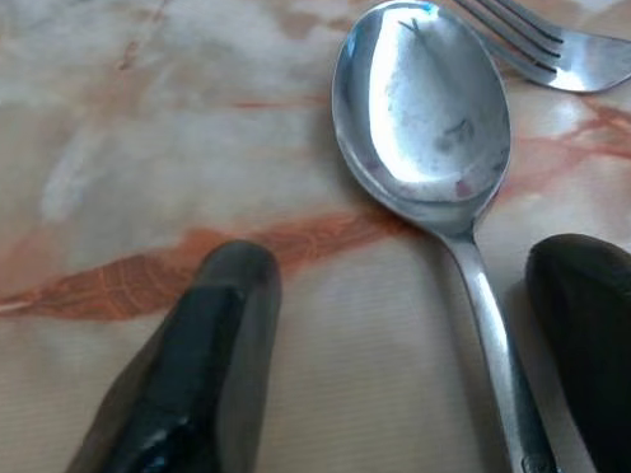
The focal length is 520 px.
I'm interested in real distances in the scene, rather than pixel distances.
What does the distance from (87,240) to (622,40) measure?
5.72 inches

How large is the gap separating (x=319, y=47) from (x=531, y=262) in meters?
0.09

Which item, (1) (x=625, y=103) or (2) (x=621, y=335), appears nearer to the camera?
(2) (x=621, y=335)

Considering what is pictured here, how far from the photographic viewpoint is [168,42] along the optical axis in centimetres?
15.3

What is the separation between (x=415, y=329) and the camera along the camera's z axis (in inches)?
3.76

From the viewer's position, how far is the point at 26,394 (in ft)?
0.31

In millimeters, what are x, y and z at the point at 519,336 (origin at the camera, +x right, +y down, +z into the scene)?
(39, 19, 95)

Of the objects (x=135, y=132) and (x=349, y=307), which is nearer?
(x=349, y=307)

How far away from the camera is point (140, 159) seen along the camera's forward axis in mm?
128

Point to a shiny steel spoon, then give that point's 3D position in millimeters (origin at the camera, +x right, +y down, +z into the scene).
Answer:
[429, 111], at (27, -30, 122)

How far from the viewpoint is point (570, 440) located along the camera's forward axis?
83 mm

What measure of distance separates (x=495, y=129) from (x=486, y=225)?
27mm

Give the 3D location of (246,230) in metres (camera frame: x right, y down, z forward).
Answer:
(-0.015, -0.001, 0.113)

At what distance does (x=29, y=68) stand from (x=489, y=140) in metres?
0.13

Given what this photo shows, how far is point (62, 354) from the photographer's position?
99 millimetres

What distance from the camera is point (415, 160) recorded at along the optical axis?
4.65 inches

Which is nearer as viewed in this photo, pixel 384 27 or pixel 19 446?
pixel 19 446

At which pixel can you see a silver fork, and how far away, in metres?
(556, 47), 0.133 metres

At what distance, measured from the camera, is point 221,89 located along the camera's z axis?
0.14m
